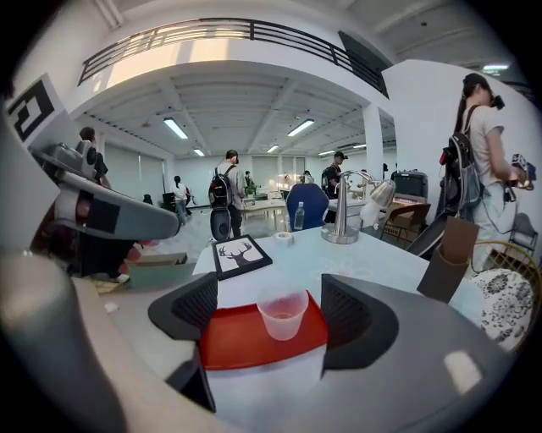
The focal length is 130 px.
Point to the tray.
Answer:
[229,346]

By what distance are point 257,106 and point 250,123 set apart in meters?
0.93

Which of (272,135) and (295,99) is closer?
(295,99)

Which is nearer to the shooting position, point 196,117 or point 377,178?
point 377,178

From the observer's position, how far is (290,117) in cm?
290.0

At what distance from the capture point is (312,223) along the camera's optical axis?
47.83 inches

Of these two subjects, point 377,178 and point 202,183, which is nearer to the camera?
point 377,178

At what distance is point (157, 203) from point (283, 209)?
5236 mm

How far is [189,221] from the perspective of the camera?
4.01 metres

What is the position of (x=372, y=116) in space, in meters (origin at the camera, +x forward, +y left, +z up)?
(1.584, -1.834, 1.750)

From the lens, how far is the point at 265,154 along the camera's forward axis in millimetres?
5050

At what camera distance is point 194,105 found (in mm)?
1867

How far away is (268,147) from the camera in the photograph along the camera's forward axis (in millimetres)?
4868

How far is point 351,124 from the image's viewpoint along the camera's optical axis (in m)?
2.92

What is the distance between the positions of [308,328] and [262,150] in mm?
5558

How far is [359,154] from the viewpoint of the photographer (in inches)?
157.39

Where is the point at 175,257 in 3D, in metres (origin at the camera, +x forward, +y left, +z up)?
(1.617, 1.417, -0.662)

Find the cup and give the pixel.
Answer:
(282, 314)

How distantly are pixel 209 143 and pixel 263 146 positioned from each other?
2.14m
